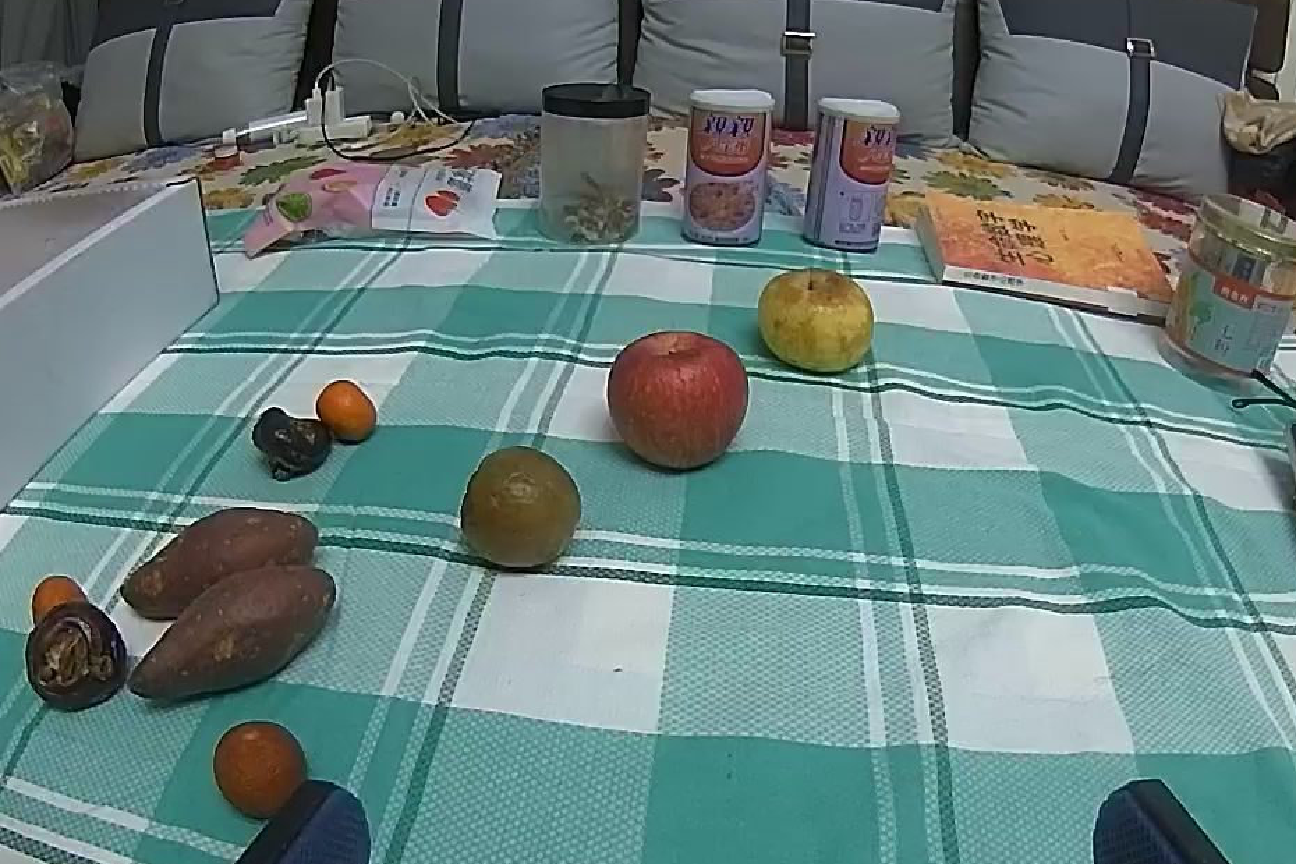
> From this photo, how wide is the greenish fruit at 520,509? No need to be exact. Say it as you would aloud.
Five centimetres.
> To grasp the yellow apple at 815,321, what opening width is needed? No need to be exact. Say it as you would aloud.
Seven centimetres.
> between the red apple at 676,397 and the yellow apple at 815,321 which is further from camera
The yellow apple.
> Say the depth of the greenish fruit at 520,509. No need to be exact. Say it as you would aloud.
Thirty-three centimetres.
